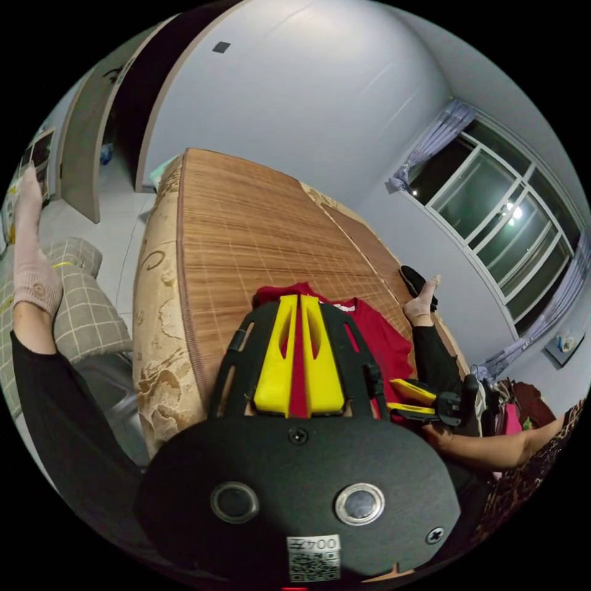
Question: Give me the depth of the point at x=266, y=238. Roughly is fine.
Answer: Maybe 471 mm.

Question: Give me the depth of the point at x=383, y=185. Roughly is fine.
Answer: Maybe 2106 mm.

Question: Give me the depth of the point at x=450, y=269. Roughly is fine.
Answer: Maybe 1640 mm.

